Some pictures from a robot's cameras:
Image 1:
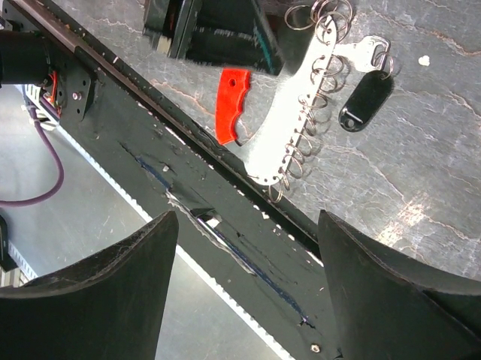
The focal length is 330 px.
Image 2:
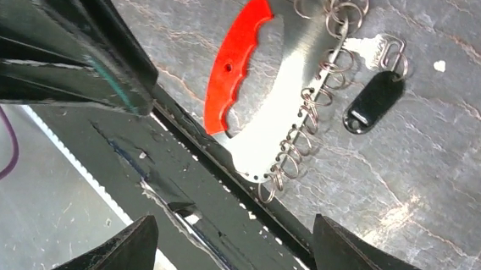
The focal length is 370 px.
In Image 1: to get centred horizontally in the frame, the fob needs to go left.
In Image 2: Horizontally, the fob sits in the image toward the right.
